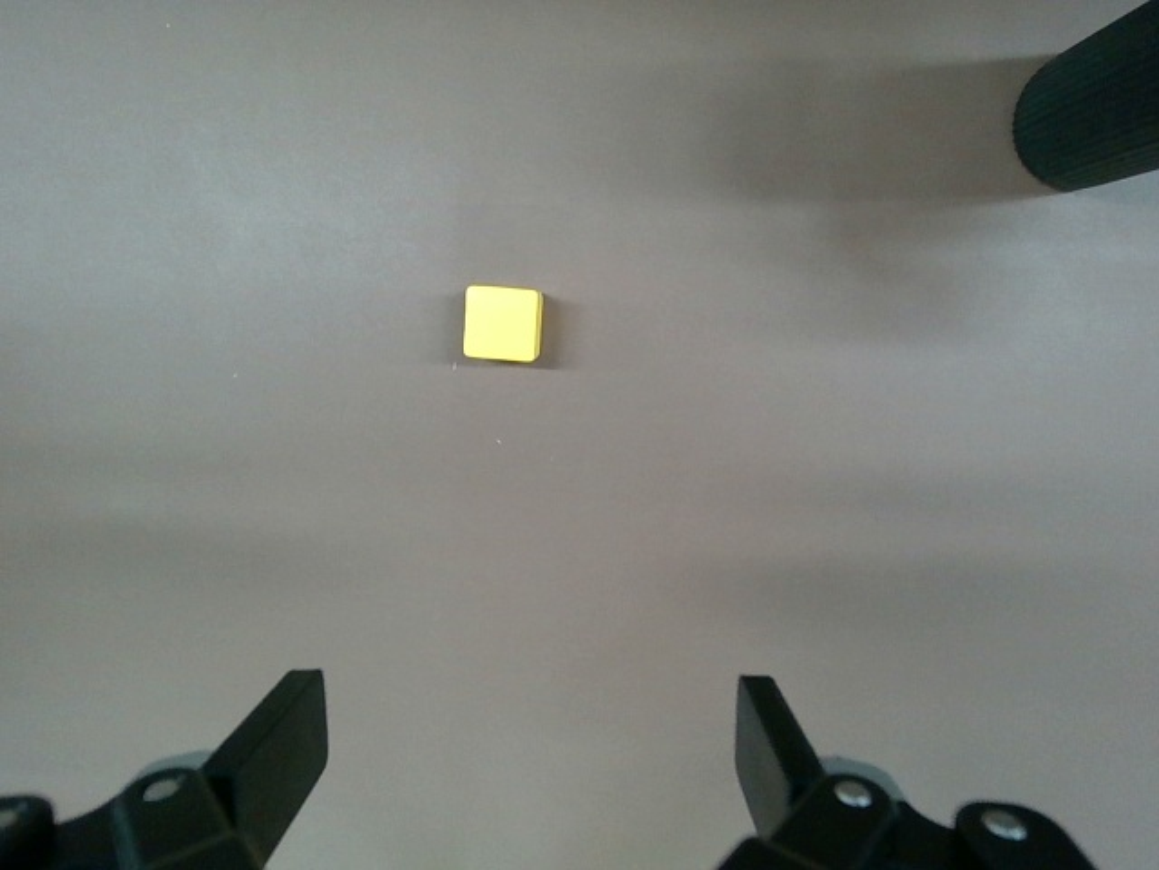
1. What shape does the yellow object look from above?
Square with rounded corners
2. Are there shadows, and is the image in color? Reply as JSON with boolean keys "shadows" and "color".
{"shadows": true, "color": true}
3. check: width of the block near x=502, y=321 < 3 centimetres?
no
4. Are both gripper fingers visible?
Yes, both are visible.
